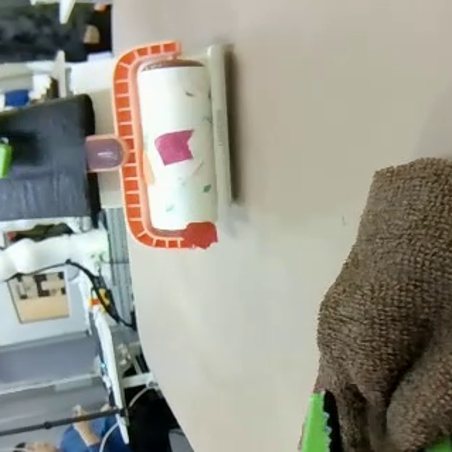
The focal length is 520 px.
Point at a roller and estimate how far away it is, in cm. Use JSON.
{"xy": [167, 92], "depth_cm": 28.5}
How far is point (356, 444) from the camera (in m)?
0.146
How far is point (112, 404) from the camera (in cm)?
233.8
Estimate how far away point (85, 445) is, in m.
2.492
